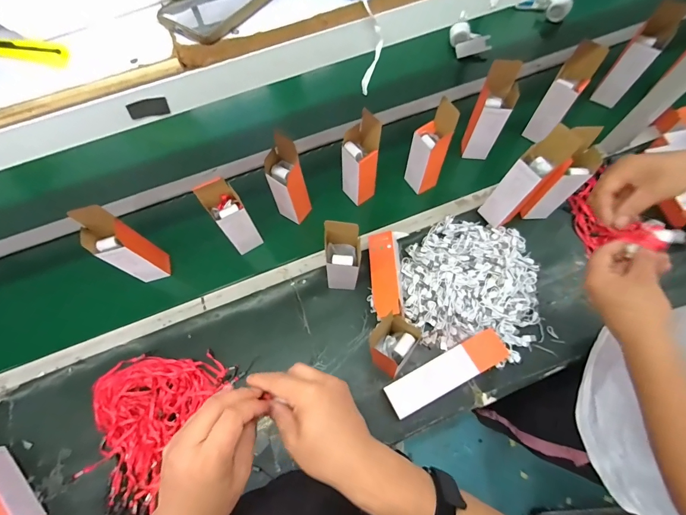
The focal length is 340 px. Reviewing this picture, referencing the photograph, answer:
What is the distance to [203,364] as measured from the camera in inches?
29.19

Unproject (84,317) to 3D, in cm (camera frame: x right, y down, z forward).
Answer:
(-83.3, 19.2, 108.5)

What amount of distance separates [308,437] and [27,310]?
113.5cm

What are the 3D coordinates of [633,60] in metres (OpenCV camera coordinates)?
(0.755, -0.512, 0.876)

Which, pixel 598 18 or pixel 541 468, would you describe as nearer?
pixel 598 18

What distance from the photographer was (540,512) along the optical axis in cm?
103.1

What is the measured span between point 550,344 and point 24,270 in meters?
1.364

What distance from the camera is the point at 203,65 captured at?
1.091 feet

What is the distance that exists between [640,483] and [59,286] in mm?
1414

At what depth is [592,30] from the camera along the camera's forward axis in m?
1.051

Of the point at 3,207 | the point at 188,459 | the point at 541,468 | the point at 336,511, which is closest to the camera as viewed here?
the point at 188,459

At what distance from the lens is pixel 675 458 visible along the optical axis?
34.1 cm

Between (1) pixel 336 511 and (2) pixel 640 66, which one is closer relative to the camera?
(1) pixel 336 511

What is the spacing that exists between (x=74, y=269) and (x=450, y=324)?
1.073m

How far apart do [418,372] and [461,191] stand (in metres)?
0.555

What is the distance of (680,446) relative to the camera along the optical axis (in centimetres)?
33.6

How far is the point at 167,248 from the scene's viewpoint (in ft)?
3.268

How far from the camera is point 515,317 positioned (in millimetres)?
718

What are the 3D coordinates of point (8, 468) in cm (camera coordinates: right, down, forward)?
(-64.6, 40.7, 65.1)

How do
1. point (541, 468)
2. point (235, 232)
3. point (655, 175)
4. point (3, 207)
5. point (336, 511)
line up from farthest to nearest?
point (541, 468), point (3, 207), point (235, 232), point (655, 175), point (336, 511)

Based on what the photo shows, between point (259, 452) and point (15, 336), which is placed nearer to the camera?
point (259, 452)

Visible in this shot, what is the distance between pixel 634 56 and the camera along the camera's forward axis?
34.35 inches

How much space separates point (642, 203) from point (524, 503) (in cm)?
136.1
